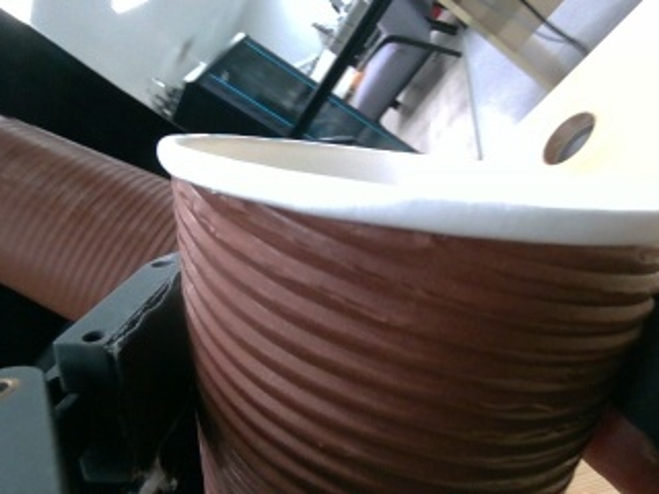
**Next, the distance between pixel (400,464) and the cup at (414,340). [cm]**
About 1.9 cm

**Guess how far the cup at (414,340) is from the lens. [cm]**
About 5.4 cm

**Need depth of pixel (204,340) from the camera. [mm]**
About 69 mm

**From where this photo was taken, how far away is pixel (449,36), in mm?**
About 3352 mm

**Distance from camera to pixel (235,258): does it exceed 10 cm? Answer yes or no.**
No

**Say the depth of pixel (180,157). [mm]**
About 63 mm

